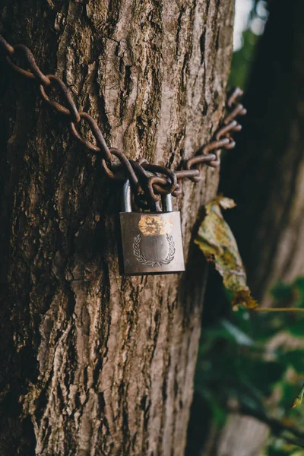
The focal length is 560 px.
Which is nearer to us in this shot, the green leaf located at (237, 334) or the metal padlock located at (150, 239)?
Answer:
metal padlock
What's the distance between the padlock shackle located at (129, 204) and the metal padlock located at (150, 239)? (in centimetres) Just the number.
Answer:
3.1
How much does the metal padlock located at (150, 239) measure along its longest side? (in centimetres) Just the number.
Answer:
7.3
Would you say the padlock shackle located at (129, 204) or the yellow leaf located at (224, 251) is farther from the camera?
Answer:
yellow leaf
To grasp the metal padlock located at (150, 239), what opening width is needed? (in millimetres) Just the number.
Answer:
46
